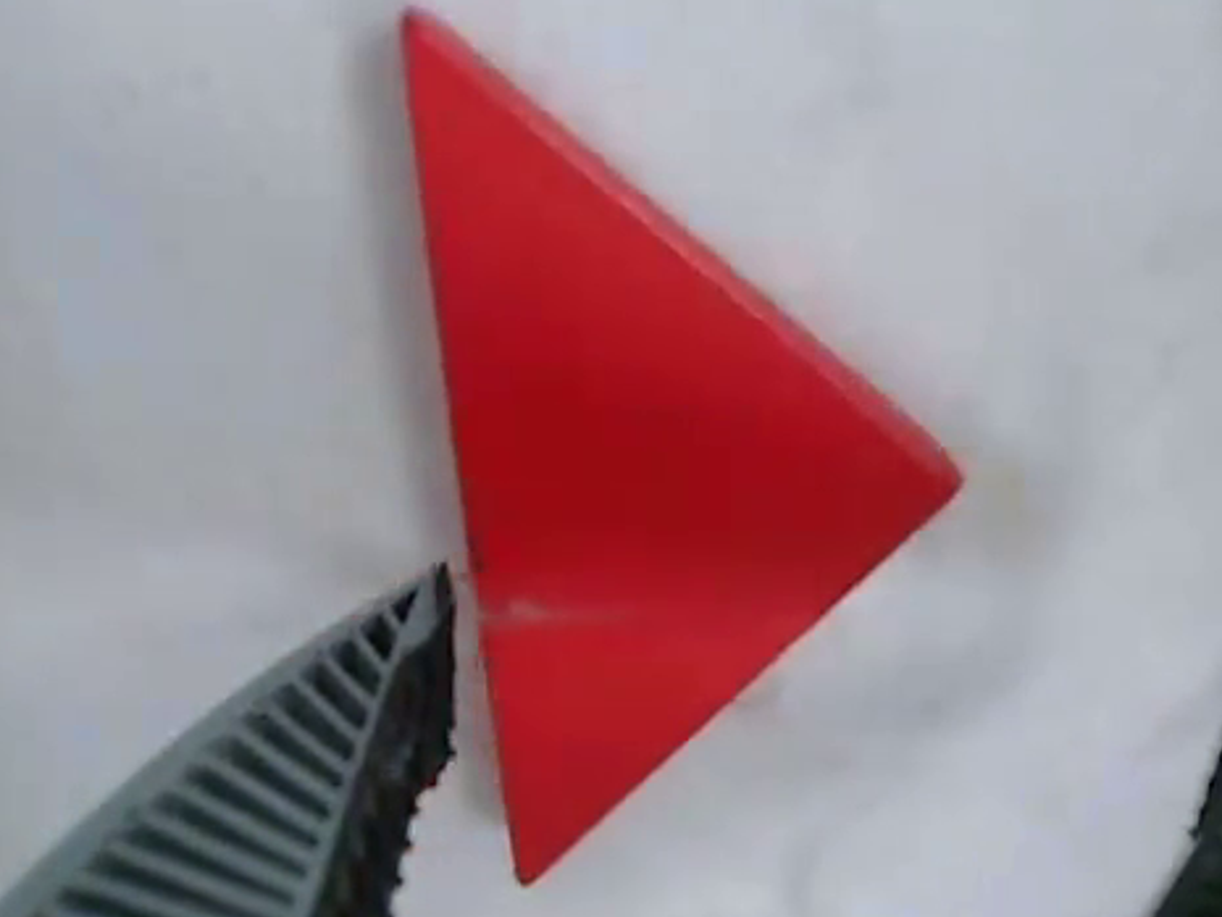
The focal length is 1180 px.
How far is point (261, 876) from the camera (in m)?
0.09
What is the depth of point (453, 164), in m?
0.11
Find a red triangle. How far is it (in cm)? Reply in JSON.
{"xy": [681, 471], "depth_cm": 12.0}
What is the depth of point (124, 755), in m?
0.15
